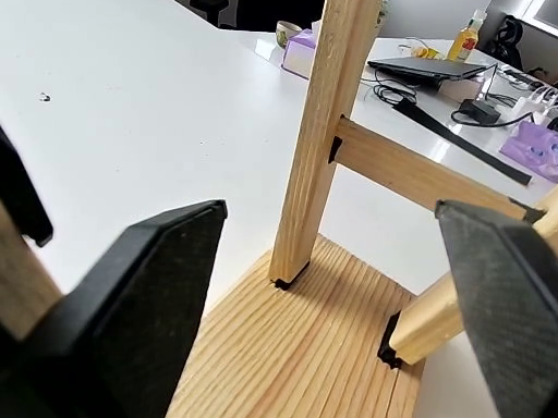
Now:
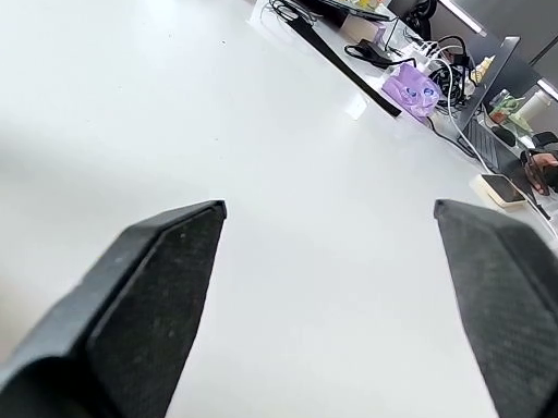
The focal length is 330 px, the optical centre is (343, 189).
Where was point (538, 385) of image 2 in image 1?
on the gripper
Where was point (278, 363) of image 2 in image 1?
out of view
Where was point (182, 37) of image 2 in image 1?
hidden
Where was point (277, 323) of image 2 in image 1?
out of view
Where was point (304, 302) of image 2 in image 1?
out of view
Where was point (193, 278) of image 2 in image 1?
on the gripper
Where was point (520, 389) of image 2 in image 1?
on the gripper
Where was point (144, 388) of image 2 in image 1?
on the gripper
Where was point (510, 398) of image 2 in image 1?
on the gripper
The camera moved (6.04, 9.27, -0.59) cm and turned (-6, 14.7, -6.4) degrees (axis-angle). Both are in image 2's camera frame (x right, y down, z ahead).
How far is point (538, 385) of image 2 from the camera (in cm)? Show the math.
Match in image 1: it moves with the camera, so can't triangulate
Depth by eye ≈ 5.7 cm
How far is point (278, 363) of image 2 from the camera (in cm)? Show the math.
Match in image 1: out of view, so can't triangulate
Depth by eye ≈ 18.9 cm
